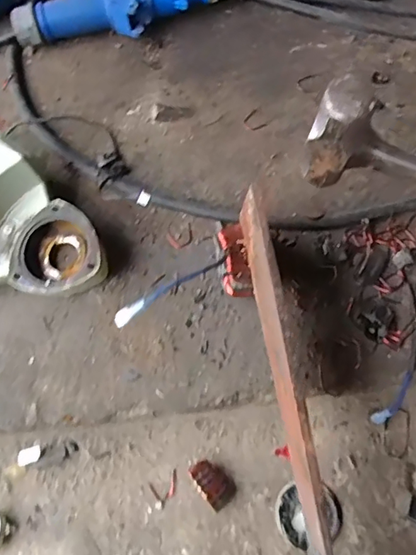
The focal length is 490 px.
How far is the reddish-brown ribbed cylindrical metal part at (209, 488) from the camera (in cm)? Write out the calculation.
Edge pixels: (197, 461), (228, 503)
Physical size ≈ 4.4 cm
Size in pixels = √((228 - 197)² + (503 - 461)²) = 52 px
Distance = focal length × physical size / size in pixels = 490 × 4.4 / 52 = 41.5 cm
